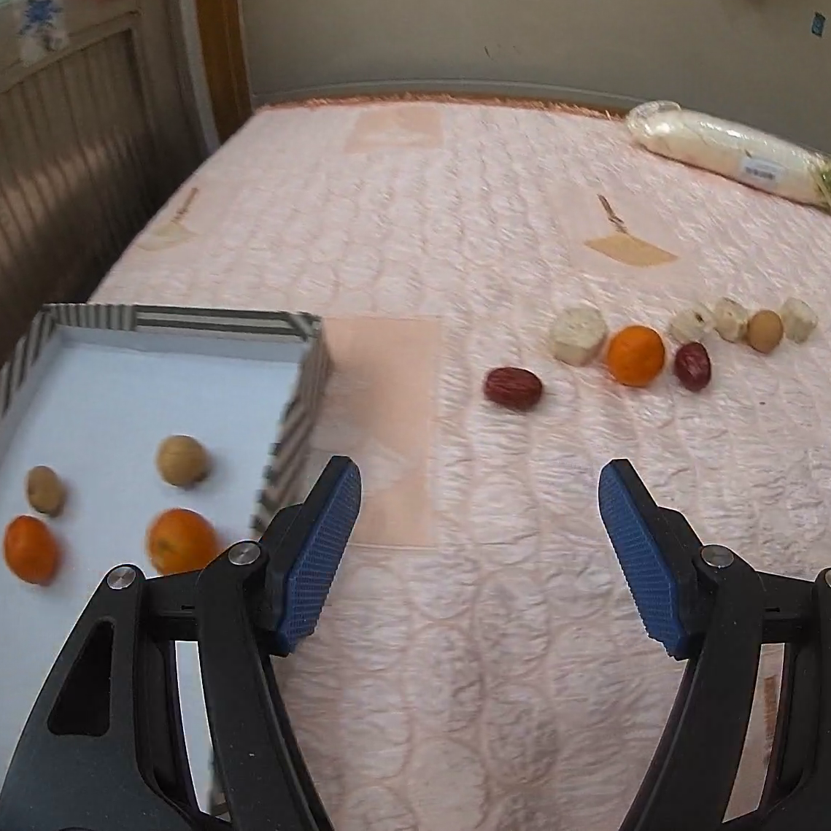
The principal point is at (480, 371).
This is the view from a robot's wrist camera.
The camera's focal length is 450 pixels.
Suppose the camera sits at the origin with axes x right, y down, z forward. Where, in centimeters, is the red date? (1.7, 1.4, 21.1)
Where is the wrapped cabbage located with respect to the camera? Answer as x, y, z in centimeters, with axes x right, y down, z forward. (30.0, -22.1, 39.9)
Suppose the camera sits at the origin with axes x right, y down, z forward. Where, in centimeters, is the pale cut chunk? (5.4, -1.3, 23.4)
